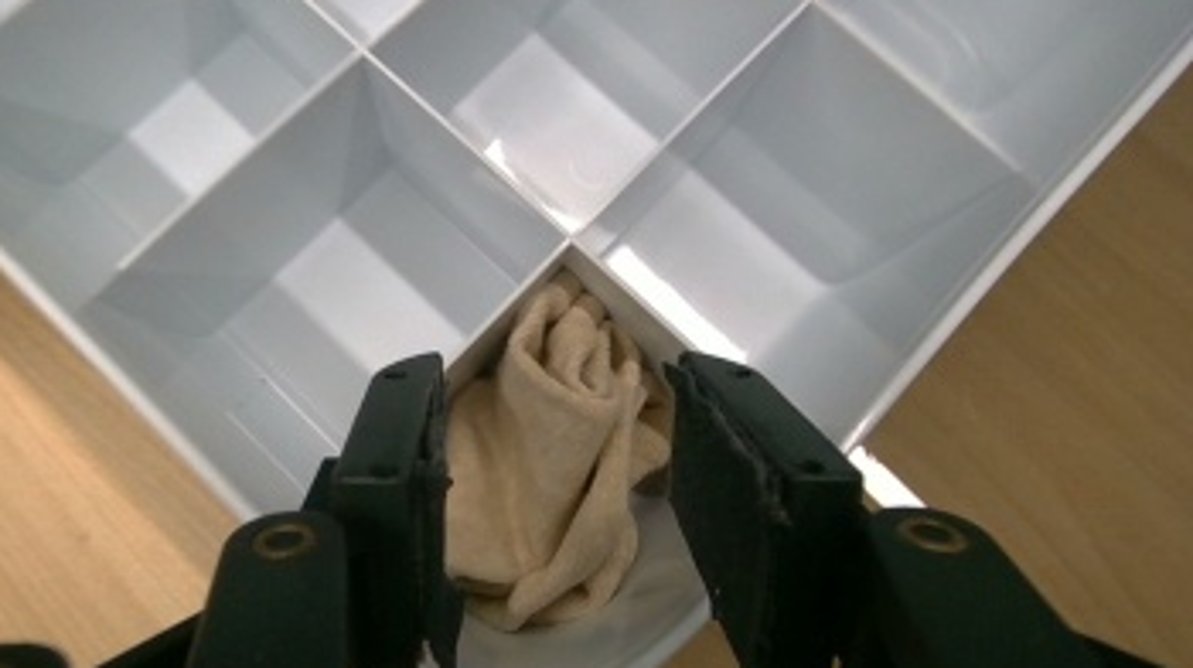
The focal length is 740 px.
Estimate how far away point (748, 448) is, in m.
0.08
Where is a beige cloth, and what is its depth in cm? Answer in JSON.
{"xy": [560, 424], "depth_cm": 13.7}
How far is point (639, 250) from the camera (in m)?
0.21
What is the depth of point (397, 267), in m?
0.21
